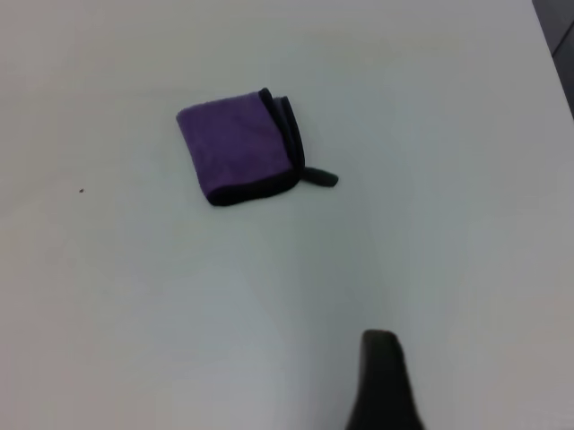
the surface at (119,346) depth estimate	49.5cm.
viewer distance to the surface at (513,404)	47.5cm.
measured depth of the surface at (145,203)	54.7cm.
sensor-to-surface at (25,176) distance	56.0cm.
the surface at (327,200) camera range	54.6cm.
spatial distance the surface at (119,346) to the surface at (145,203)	14.1cm.
